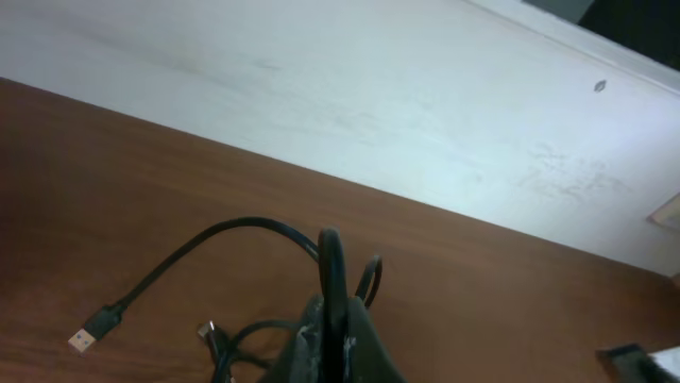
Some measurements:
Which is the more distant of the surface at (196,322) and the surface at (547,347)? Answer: the surface at (547,347)
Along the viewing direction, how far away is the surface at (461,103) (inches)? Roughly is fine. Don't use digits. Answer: twenty-three inches
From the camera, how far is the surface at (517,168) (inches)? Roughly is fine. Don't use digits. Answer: twenty-six inches
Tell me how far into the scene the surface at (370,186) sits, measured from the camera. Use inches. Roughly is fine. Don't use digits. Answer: twenty-eight inches
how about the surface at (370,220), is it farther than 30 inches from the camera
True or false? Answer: false
